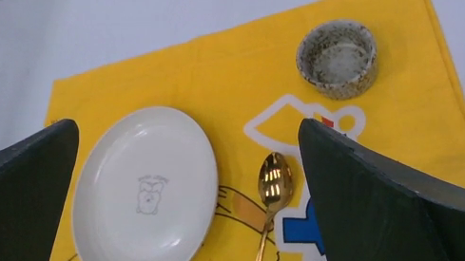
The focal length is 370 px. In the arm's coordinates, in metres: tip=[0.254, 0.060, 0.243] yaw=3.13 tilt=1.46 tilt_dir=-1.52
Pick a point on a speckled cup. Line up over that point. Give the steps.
Speckled cup: pixel (337, 52)
Where the gripper would land: (330, 225)
Error right in the image ≈ 0.040 m
Error up in the image ≈ 0.162 m
Image right, in the arm's axes = (cos(yaw), sin(yaw)) = (cos(3.13), sin(3.13)) = (-1.000, 0.012)
Image up, in the arm's axes = (-sin(yaw), cos(yaw)) = (-0.012, -1.000)
Move = error right × image right + error up × image up = 0.040 × (-1.000, 0.012) + 0.162 × (-0.012, -1.000) = (-0.042, -0.162) m
Goal = tip + move = (0.254, 0.060) + (-0.042, -0.162) = (0.212, -0.102) m
Length of the move = √((-0.042)² + (-0.162)²) = 0.167 m
Lined up before the move (within 0.02 m)? 0.167 ≥ 0.02, so no
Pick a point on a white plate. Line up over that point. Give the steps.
White plate: pixel (146, 187)
Where the gripper would land: (330, 225)
Error right in the image ≈ -0.198 m
Error up in the image ≈ 0.063 m
Image right, in the arm's axes = (cos(yaw), sin(yaw)) = (cos(3.13), sin(3.13)) = (-1.000, 0.012)
Image up, in the arm's axes = (-sin(yaw), cos(yaw)) = (-0.012, -1.000)
Move = error right × image right + error up × image up = -0.198 × (-1.000, 0.012) + 0.063 × (-0.012, -1.000) = (0.197, -0.065) m
Goal = tip + move = (0.254, 0.060) + (0.197, -0.065) = (0.451, -0.005) m
Length of the move = √(0.197² + (-0.065)²) = 0.207 m
Lined up before the move (within 0.02 m)? 0.207 ≥ 0.02, so no
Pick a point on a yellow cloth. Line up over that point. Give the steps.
Yellow cloth: pixel (233, 78)
Where the gripper would land: (330, 225)
Error right in the image ≈ -0.079 m
Error up in the image ≈ 0.173 m
Image right, in the arm's axes = (cos(yaw), sin(yaw)) = (cos(3.13), sin(3.13)) = (-1.000, 0.012)
Image up, in the arm's axes = (-sin(yaw), cos(yaw)) = (-0.012, -1.000)
Move = error right × image right + error up × image up = -0.079 × (-1.000, 0.012) + 0.173 × (-0.012, -1.000) = (0.077, -0.174) m
Goal = tip + move = (0.254, 0.060) + (0.077, -0.174) = (0.331, -0.114) m
Length of the move = √(0.077² + (-0.174)²) = 0.190 m
Lined up before the move (within 0.02 m)? 0.190 ≥ 0.02, so no
